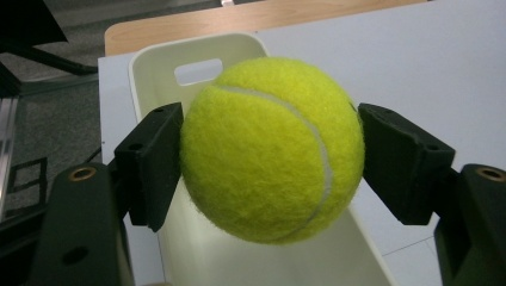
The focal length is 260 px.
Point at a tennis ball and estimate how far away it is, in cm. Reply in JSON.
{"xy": [272, 140], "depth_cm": 7.8}
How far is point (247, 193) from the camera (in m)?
0.082
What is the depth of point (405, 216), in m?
0.083
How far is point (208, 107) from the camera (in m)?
0.088
